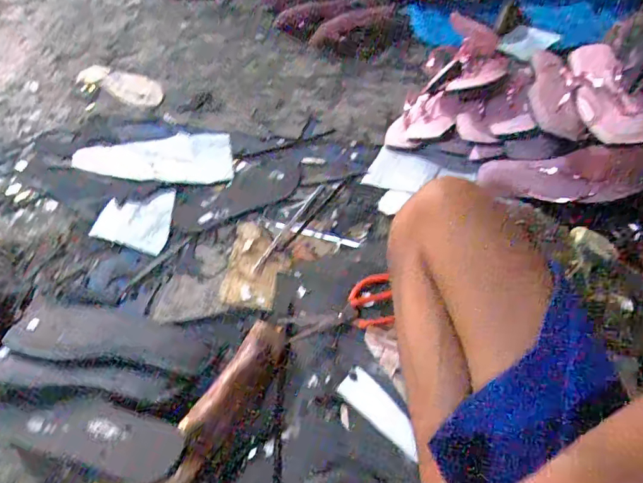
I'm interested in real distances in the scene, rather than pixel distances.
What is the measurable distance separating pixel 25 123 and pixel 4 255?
296mm

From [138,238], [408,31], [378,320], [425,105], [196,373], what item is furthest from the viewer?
[425,105]

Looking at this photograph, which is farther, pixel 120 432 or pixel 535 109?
pixel 535 109

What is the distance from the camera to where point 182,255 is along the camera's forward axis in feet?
2.43

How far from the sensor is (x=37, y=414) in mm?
545

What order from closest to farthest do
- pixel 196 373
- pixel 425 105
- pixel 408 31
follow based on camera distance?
pixel 196 373
pixel 408 31
pixel 425 105

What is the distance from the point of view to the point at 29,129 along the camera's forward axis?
89.7 centimetres

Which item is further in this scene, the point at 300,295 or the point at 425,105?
the point at 425,105

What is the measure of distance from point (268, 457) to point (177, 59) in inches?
34.19

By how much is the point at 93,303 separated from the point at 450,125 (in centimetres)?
68.6

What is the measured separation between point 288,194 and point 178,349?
1.144 ft

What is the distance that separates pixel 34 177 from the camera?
0.82 metres

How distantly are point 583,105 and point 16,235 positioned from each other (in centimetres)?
95.4

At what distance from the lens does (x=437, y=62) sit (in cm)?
92.2

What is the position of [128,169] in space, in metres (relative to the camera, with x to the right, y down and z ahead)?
(-0.344, -0.128, 0.849)

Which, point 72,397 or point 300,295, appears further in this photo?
point 300,295

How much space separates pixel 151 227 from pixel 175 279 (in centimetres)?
10.6

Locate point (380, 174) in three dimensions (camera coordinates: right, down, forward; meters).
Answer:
(0.113, -0.129, 0.910)

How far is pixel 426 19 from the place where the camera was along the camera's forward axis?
29.73 inches

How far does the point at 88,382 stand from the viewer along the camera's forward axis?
22.22 inches

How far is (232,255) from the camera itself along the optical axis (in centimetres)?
75.3

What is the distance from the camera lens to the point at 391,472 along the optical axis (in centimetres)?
54.0

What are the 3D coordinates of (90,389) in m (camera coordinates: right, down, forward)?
(-0.271, 0.173, 0.560)
